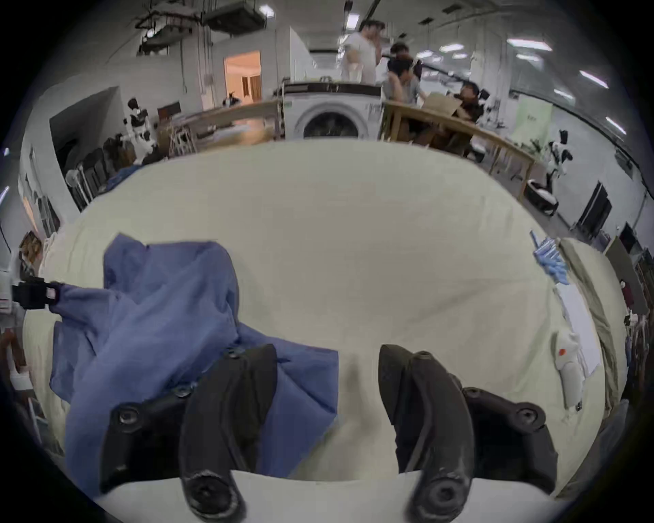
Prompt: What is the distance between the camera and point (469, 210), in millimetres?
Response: It's 336 mm away.

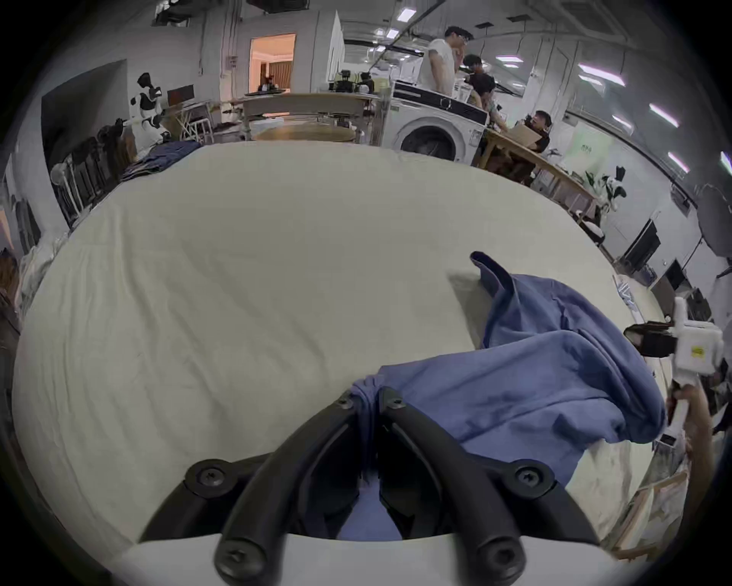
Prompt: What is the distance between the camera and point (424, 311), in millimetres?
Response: It's 223 mm away.

